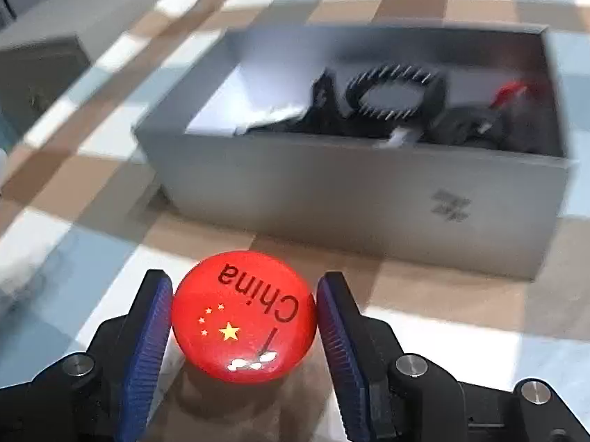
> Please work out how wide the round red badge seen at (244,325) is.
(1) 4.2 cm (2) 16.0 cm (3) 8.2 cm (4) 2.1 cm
1
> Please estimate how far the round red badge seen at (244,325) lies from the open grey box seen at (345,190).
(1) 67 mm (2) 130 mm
1
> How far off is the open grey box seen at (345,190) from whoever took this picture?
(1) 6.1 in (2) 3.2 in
1
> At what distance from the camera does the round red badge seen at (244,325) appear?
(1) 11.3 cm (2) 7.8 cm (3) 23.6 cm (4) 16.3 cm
1
